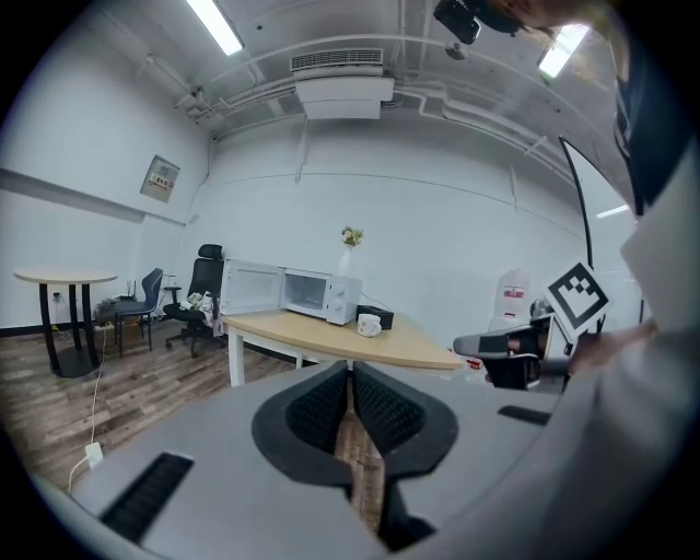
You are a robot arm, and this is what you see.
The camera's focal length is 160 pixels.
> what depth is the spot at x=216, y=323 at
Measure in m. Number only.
1.55
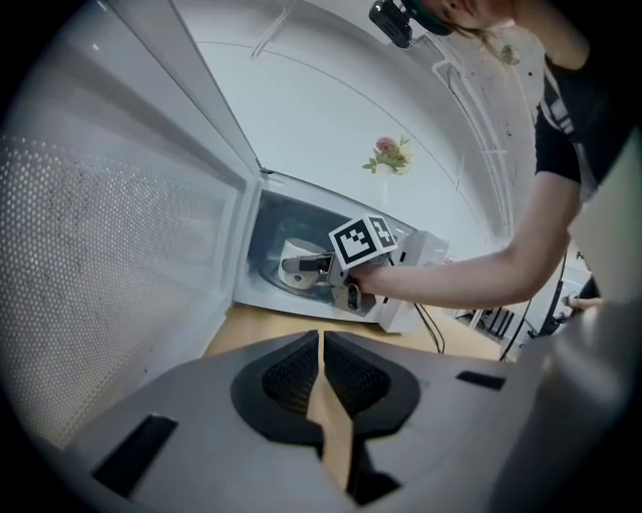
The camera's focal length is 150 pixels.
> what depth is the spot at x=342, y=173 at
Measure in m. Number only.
0.99
